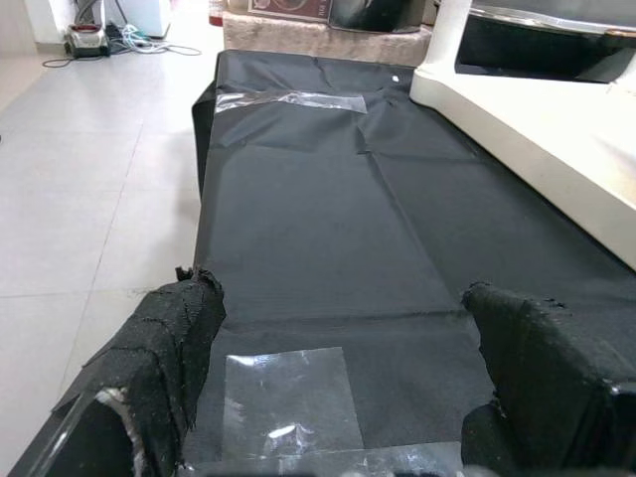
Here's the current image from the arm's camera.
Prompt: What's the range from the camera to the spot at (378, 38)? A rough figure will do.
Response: 98 cm

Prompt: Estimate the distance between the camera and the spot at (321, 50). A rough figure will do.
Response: 97 cm

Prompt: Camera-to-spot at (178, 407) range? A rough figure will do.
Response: 8 cm

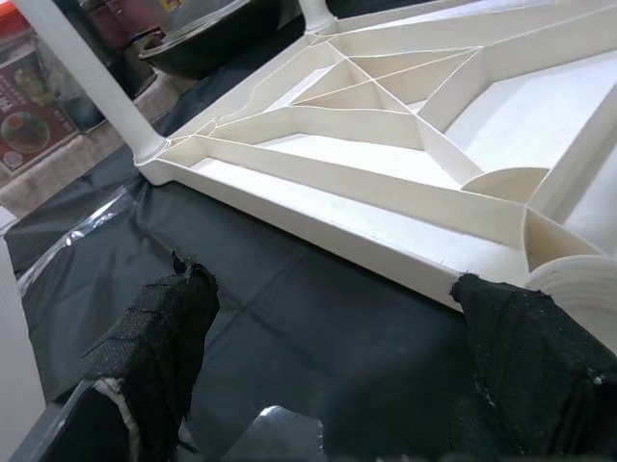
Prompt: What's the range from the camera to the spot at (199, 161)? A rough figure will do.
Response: 49 cm

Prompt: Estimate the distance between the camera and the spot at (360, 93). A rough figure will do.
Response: 37 cm

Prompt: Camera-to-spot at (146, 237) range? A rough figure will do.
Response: 42 cm

